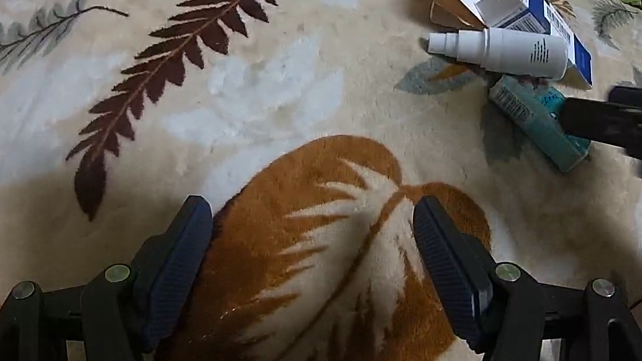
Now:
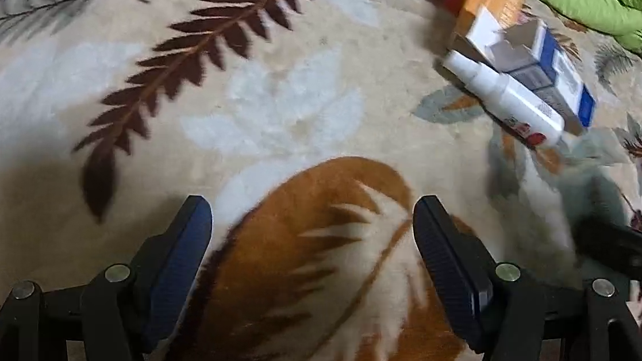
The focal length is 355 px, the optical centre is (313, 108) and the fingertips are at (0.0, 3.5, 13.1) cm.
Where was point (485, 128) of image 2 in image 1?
[475, 94]
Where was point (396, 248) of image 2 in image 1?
[387, 222]
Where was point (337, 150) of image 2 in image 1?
[319, 131]
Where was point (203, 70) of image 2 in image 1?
[183, 71]
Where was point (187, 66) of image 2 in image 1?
[168, 68]
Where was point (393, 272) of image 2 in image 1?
[385, 247]
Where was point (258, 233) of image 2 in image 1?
[242, 217]
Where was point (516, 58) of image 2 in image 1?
[505, 10]
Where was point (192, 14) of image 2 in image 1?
[170, 20]
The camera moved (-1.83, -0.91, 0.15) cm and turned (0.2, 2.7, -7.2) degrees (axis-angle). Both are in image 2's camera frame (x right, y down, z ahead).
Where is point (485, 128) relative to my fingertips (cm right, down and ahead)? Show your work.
In image 1: (475, 94)
Lens distortion: too large to triangulate
Depth ≈ 21.3 cm
Right of the camera ≈ 11.3 cm
Down from the camera ≈ 1.3 cm
From the fingertips = (right, down, depth) - fingertips = (11.3, 1.3, 21.3) - (0.0, 3.5, 13.1) = (11.3, -2.2, 8.2) cm
Would the fingertips close on that exact spot? no
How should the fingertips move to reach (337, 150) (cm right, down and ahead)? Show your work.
In image 1: (319, 131)
Lens distortion: small
Without the rotation = (319, 131) rotated by (-0.2, -2.7, 7.2) degrees = (299, 132)
Parallax in x = 299 - 337 = -38 px
Pixels from centre = 299 - 313 = -14 px
Depth = (focal length · move right - pixels from centre · move ahead) / parallax = (355 · (-1.83) - (-14) · 0.15) / (-38) = (-649.65 - (-2.1)) / (-38) = -647.55 / (-38) = 17.0 cm
Right of the camera = (x - centre x) · depth / focal length = (337 - 313) · 17.0 / 355 = 1.1 cm
Down from the camera = (y - centre y) · depth / focal length = (150 - 108) · 17.0 / 355 = 2.0 cm
From the fingertips = (right, down, depth) - fingertips = (1.1, 2.0, 17.0) - (0.0, 3.5, 13.1) = (1.1, -1.5, 3.9) cm
Would the fingertips close on that exact spot? no
